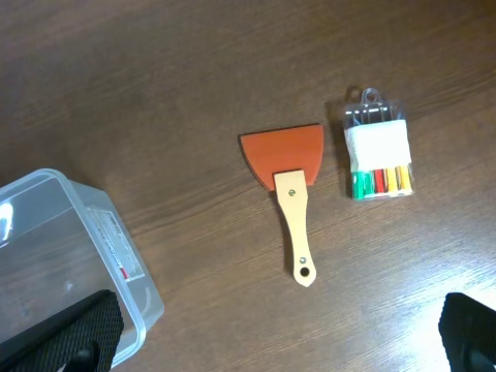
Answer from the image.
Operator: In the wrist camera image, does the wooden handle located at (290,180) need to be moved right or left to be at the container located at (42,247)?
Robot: left
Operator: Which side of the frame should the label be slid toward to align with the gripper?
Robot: right
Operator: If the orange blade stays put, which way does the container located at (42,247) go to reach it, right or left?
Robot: right
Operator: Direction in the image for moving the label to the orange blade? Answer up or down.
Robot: up
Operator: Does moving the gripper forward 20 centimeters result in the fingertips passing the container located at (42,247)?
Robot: no
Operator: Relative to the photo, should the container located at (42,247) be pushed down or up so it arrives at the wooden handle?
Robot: up
